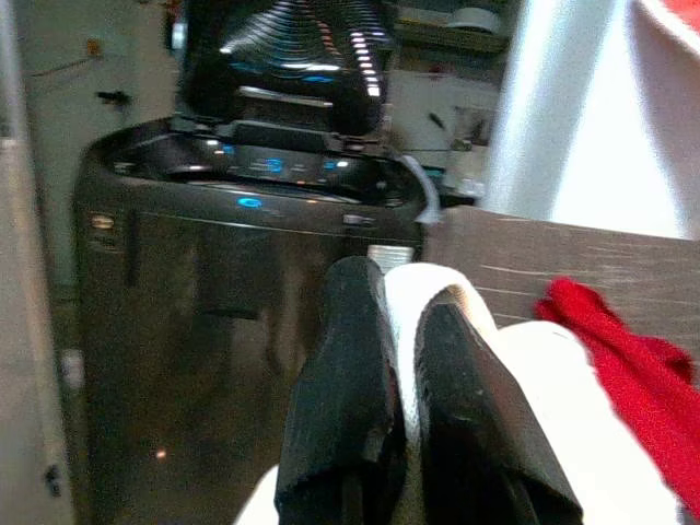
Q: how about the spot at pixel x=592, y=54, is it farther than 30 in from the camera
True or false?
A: false
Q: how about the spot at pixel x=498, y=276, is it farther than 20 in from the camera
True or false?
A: false
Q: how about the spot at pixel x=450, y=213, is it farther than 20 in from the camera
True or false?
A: false
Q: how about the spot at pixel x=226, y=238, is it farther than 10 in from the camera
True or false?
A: true
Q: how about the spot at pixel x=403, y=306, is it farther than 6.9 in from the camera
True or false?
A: false
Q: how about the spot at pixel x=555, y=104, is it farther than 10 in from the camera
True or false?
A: true
